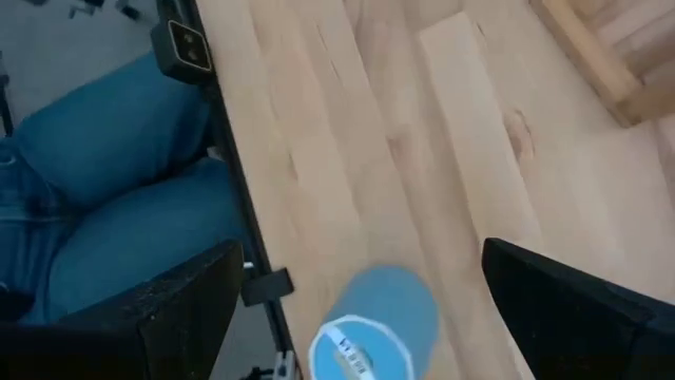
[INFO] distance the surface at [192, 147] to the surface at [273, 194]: 13.3 in
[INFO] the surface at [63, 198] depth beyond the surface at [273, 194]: 9.9 in
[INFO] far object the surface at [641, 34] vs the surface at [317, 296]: the surface at [317, 296]
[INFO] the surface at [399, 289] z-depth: 10.1 in
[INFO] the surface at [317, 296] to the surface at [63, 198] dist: 20.9 in
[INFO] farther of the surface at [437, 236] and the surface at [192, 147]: the surface at [192, 147]
